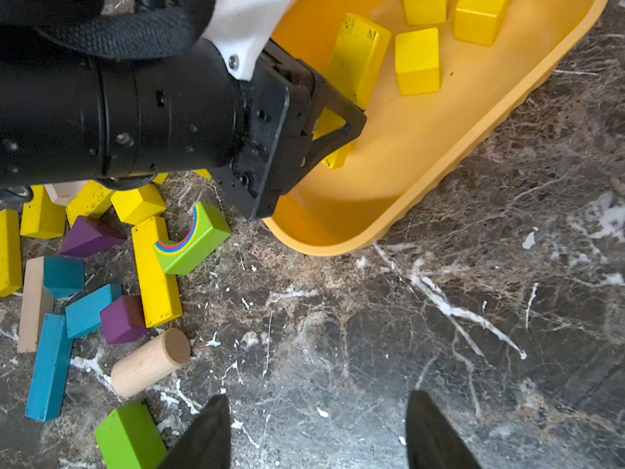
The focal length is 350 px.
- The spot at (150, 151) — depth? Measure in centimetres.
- 13.7 cm.
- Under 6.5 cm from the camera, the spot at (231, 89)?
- No.
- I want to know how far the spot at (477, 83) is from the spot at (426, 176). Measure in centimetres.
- 11.0 cm.
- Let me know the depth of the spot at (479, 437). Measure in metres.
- 0.228 m.
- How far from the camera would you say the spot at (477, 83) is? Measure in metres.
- 0.254 m.
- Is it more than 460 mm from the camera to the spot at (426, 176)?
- No.
